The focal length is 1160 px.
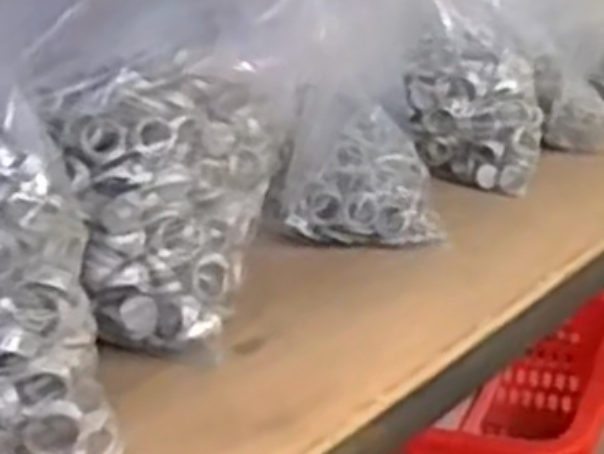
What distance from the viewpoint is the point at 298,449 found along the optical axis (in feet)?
1.78

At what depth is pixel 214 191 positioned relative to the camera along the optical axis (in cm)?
65.9

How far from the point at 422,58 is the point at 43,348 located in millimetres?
411

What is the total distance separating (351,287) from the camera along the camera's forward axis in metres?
0.70

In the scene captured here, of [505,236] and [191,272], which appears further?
[505,236]

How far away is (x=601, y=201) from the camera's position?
78.7 centimetres

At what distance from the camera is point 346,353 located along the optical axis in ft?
2.05

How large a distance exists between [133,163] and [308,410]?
168mm

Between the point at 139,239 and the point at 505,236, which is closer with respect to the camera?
the point at 139,239

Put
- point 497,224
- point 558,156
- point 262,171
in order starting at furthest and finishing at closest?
point 558,156 → point 497,224 → point 262,171

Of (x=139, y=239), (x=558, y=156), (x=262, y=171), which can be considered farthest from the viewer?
(x=558, y=156)

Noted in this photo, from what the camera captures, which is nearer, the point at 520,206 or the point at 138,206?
the point at 138,206

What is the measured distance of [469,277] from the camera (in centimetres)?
68.7

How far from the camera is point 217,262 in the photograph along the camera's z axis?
2.126 feet

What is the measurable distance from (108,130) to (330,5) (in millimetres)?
225

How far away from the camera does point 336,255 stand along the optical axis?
74.3cm

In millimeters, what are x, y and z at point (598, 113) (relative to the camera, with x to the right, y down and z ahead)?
(231, -88, 887)

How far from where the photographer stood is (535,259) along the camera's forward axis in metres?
0.70

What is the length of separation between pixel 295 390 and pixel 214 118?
183mm

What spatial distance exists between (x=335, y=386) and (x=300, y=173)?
0.20 metres

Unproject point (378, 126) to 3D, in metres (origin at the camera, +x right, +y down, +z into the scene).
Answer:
(0.052, -0.068, 0.793)

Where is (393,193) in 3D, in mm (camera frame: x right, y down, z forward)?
(59, -22, 752)
